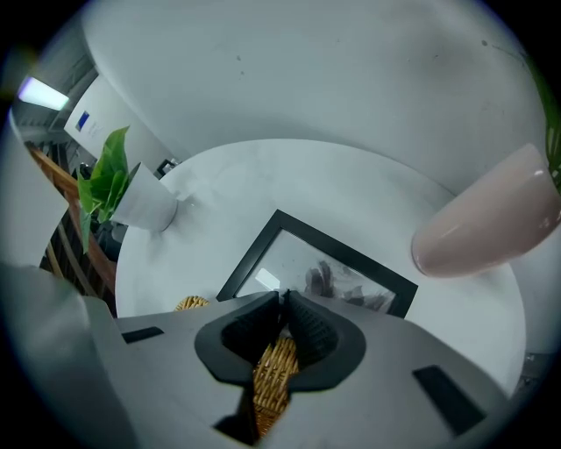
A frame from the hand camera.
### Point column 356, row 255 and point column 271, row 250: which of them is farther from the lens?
point column 271, row 250

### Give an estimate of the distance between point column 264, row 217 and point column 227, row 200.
0.074 metres

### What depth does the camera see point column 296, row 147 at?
0.205 metres

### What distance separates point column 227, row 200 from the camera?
0.191 metres

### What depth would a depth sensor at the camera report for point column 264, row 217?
0.161 metres

